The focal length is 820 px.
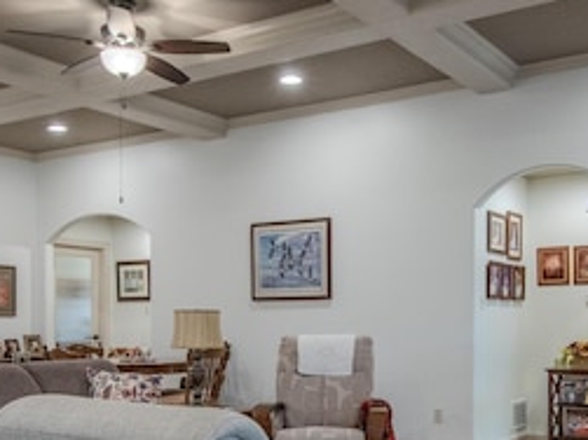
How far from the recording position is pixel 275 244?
23.4 feet

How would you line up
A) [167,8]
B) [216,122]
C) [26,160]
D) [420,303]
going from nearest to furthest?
[167,8], [420,303], [216,122], [26,160]

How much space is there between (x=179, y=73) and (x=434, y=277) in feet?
8.13

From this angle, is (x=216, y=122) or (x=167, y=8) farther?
(x=216, y=122)

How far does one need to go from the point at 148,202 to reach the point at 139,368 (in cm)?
164

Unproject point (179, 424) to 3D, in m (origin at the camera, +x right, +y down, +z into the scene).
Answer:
(-0.18, 0.32, 1.27)

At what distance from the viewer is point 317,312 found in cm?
686

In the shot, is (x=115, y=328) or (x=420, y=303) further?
(x=115, y=328)

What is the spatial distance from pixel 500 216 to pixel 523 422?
1.87 metres

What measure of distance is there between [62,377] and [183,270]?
2947 mm

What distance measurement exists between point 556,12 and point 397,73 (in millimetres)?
1441

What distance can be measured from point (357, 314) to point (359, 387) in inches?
53.1

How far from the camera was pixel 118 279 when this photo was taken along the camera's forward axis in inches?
399

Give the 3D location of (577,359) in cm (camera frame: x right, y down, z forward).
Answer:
(242, 119, 681)

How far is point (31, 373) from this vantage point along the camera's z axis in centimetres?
470

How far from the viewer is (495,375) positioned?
253 inches

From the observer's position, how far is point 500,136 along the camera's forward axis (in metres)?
6.05

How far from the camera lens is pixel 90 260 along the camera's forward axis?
33.0 feet

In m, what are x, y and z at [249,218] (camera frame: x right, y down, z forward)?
(-0.39, 0.01, 7.32)

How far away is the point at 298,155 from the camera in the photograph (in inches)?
280

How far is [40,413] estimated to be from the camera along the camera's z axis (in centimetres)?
147

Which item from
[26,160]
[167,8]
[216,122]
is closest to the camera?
[167,8]
